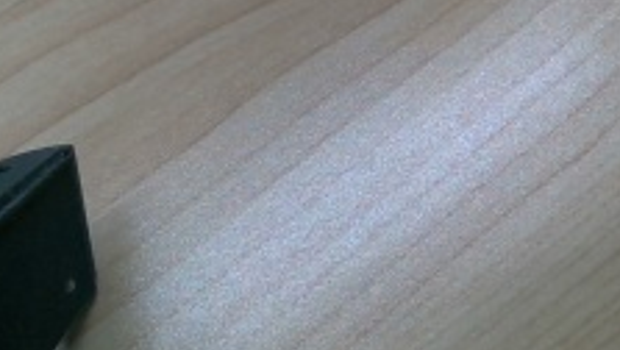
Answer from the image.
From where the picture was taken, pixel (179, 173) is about 10.7 centimeters away.
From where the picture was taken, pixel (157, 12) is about 12.0 centimeters away.
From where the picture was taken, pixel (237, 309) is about 9.8 centimeters away.
